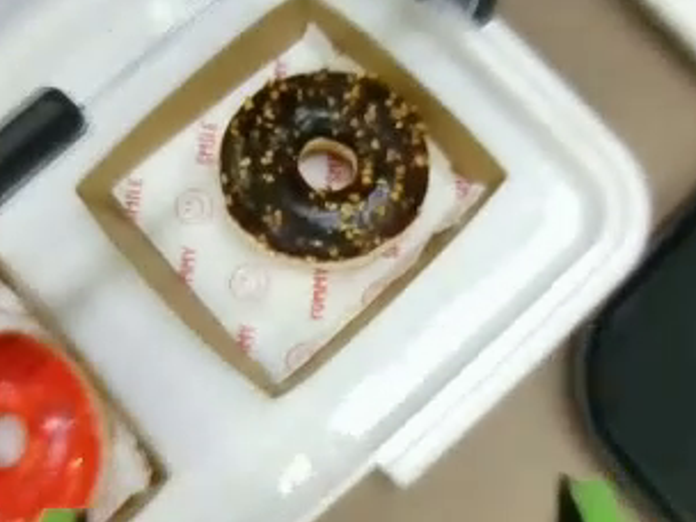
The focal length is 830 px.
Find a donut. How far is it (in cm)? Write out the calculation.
Pixel: (346, 115)
Edges: (220, 177), (427, 157)
Size in pixels = √((427 - 220)² + (177 - 157)²) = 208 px
Physical size ≈ 9.0 cm
Depth = focal length · physical size / size in pixels = 830 · 9.0 / 208 = 35.9 cm
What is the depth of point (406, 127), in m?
0.35
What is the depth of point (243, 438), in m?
0.36
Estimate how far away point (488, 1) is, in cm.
34.7
